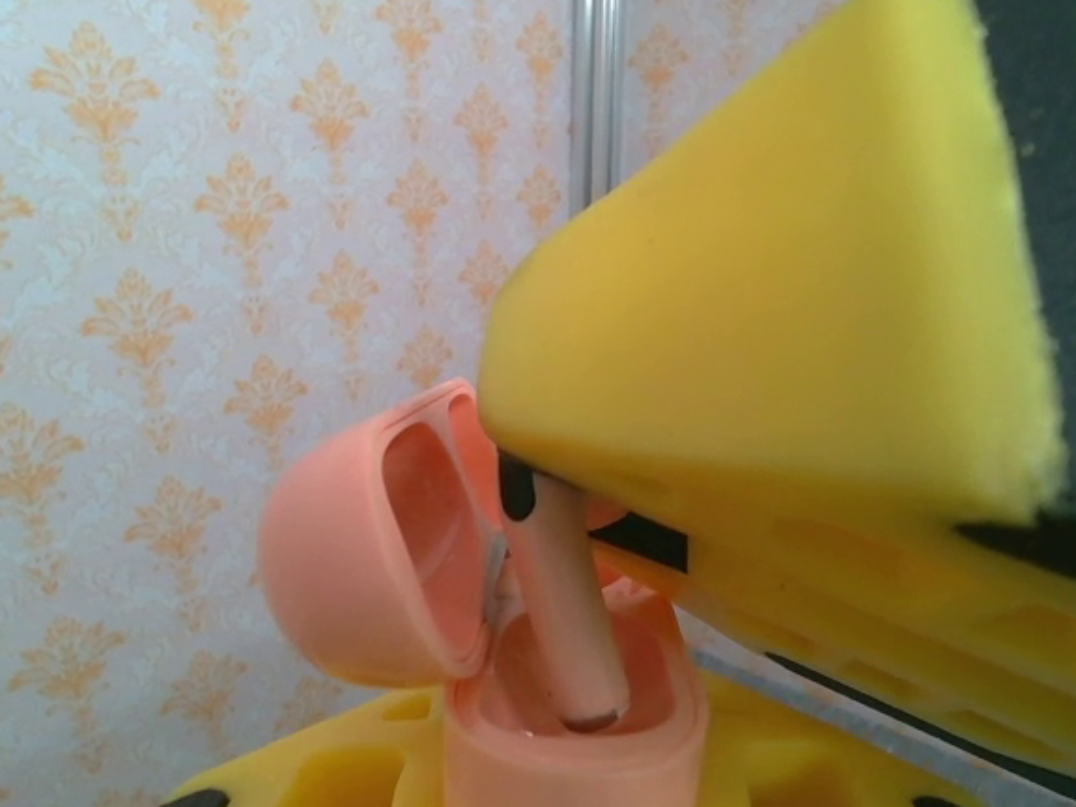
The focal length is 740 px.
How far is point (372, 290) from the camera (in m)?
0.537
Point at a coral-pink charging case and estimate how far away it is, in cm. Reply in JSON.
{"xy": [382, 523], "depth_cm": 5.6}
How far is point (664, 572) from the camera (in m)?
0.072
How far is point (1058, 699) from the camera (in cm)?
6.2
